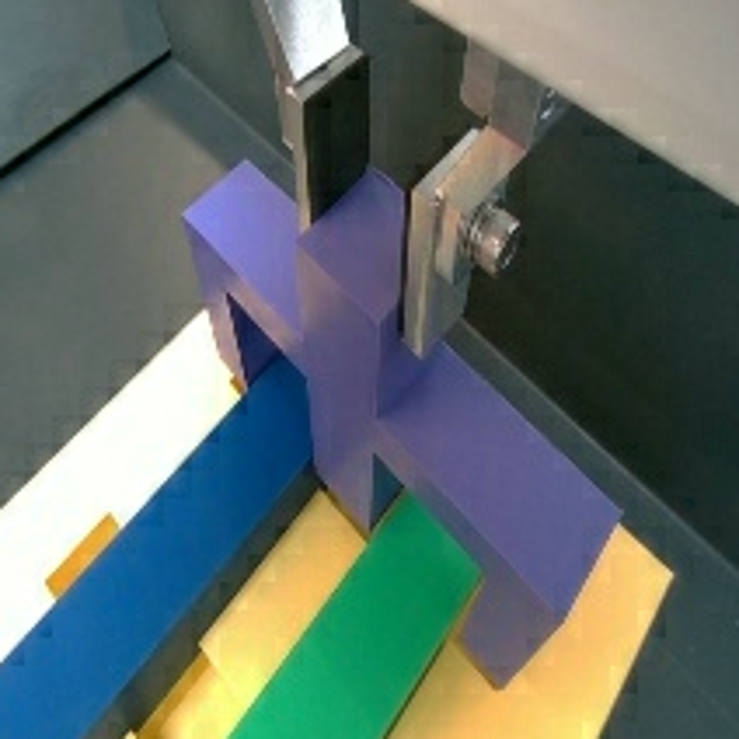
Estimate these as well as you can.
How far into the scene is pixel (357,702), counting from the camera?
18 centimetres.
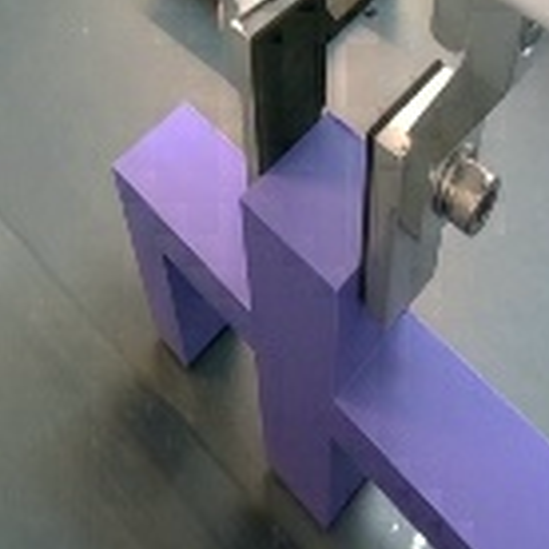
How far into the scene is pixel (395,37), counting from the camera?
33 centimetres.
